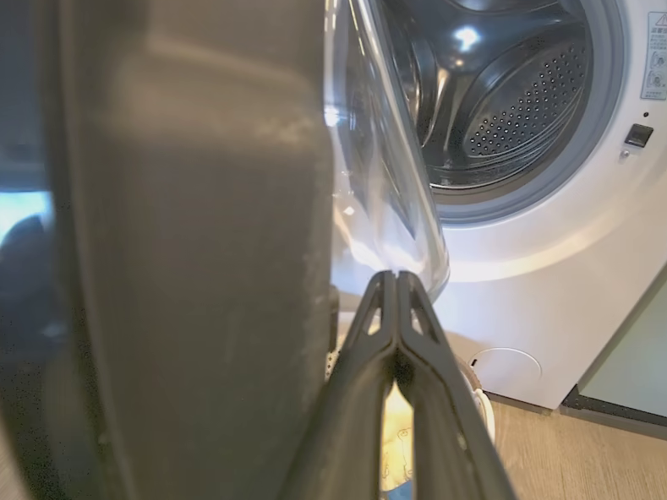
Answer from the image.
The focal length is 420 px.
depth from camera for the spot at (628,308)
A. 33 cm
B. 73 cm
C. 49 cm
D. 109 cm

C

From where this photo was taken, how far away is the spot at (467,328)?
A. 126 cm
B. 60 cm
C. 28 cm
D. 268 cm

B

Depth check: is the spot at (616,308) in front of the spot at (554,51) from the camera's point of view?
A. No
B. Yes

A

